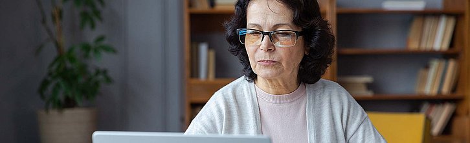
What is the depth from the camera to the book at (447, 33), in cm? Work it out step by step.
Edge pixels: (452, 15), (445, 50)
True size across the line of sight ≈ 23.6 cm
Size in pixels = √((452 - 445)² + (50 - 15)²) = 36 px
Focal length ≈ 720 px
Depth = focal length × true size / size in pixels = 720 × 23.6 / 36 = 472.0 cm
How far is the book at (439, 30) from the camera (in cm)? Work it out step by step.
Edge pixels: (444, 14), (435, 50)
True size across the line of sight ≈ 24.5 cm
Size in pixels = √((444 - 435)² + (50 - 14)²) = 37 px
Depth = focal length × true size / size in pixels = 720 × 24.5 / 37 = 476.8 cm
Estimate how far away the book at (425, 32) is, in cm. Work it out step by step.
Edge pixels: (429, 15), (421, 49)
True size across the line of sight ≈ 23.4 cm
Size in pixels = √((429 - 421)² + (49 - 15)²) = 35 px
Depth = focal length × true size / size in pixels = 720 × 23.4 / 35 = 481.4 cm
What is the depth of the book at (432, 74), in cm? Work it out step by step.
Edge pixels: (434, 58), (427, 94)
True size across the line of sight ≈ 24.9 cm
Size in pixels = √((434 - 427)² + (94 - 58)²) = 37 px
Depth = focal length × true size / size in pixels = 720 × 24.9 / 37 = 484.5 cm
